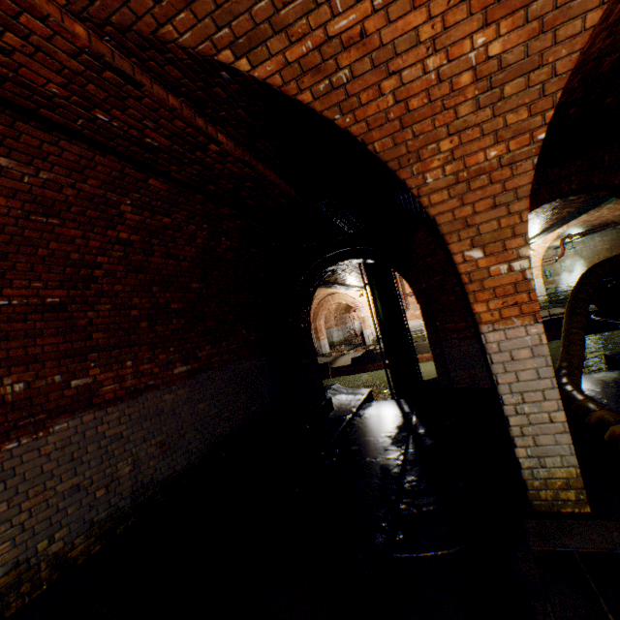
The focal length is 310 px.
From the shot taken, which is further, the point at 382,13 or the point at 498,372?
the point at 498,372

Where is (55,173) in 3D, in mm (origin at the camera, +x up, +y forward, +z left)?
(1299, 2959, 2427)

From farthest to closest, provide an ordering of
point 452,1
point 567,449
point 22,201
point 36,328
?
point 36,328 > point 22,201 > point 567,449 > point 452,1

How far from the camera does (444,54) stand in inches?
83.7

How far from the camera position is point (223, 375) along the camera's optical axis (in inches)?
250

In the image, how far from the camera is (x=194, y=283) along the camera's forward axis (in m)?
5.57

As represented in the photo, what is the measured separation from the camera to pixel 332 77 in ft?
7.43

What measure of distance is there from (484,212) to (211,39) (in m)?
2.40

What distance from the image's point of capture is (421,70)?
220 centimetres

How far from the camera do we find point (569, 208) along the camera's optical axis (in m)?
10.9

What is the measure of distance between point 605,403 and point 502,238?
18.7 ft

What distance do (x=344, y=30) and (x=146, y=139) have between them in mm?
1952

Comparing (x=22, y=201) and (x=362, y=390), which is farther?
(x=362, y=390)

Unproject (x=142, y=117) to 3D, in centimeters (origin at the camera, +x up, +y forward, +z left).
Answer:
(163, 263, 142)

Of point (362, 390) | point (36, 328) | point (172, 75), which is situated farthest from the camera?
point (362, 390)

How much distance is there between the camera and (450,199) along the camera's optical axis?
2631mm

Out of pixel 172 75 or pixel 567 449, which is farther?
pixel 567 449

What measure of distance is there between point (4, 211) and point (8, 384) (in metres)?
1.75

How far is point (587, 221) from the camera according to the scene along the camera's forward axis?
1734 cm

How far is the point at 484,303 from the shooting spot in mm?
2707

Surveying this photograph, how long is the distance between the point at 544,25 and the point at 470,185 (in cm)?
99

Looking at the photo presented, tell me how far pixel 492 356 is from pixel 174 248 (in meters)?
4.45

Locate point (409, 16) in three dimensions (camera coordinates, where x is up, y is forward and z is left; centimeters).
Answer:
(188, 199, -64)
